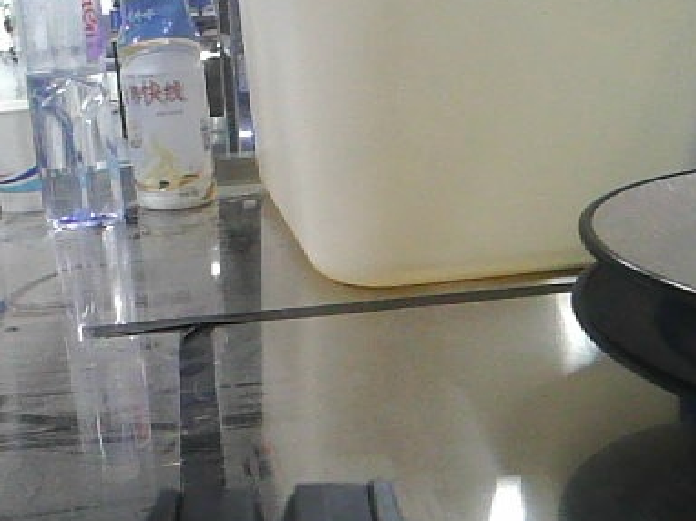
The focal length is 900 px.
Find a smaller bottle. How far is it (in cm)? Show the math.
Position in the image: (164, 102)
Edge pixels: (121, 86), (202, 76)
Size in pixels = sqrt((202 - 121)**2 + (86 - 76)**2) = 82 px
Actual size ~ 6.2 cm
Distance = focal length * actual size / size in pixels = 900 * 6.2 / 82 = 68.0 cm
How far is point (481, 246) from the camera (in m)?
0.491
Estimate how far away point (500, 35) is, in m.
0.438
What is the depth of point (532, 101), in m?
0.453
